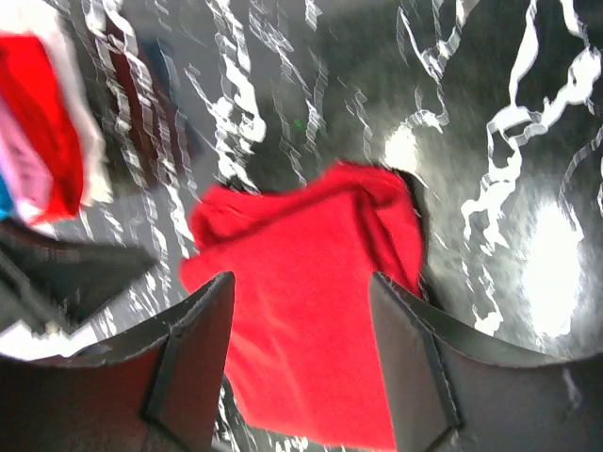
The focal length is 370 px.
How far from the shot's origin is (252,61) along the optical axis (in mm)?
277

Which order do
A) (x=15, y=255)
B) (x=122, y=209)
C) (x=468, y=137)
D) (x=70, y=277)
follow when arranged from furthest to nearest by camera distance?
(x=122, y=209)
(x=70, y=277)
(x=15, y=255)
(x=468, y=137)

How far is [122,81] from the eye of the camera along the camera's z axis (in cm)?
37.7

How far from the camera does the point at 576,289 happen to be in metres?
0.21

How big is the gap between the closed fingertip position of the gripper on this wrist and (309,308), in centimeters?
16.4

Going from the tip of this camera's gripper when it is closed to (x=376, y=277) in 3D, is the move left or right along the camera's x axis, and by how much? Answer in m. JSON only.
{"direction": "right", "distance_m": 0.028}

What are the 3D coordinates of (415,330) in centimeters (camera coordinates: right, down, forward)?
(2.6, 2.4, 8.8)

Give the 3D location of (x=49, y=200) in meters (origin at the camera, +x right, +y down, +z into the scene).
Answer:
(-0.278, -0.033, 0.397)

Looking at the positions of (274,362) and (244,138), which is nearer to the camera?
(244,138)

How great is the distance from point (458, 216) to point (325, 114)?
113 mm

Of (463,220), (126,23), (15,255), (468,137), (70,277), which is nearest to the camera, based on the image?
(468,137)

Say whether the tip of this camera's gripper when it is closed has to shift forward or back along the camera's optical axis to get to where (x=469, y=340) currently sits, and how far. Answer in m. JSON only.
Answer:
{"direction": "back", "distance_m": 0.071}

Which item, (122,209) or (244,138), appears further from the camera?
(122,209)

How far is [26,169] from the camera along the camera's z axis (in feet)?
1.25

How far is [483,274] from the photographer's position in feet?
0.79

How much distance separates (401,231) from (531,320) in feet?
0.33

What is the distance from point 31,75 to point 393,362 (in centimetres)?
45.5

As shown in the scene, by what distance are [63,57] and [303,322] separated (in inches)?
15.10

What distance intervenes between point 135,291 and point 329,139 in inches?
17.01

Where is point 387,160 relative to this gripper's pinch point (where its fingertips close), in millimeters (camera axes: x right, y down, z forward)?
(57, -66, 97)

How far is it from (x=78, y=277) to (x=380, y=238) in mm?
231

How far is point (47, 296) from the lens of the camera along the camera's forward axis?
0.27m

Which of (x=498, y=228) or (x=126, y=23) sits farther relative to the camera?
(x=126, y=23)

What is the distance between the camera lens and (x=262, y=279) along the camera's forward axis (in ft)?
1.07

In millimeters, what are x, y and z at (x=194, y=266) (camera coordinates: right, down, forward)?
(-113, 38, 378)

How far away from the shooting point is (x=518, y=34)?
0.18 meters

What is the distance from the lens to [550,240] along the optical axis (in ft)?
0.68
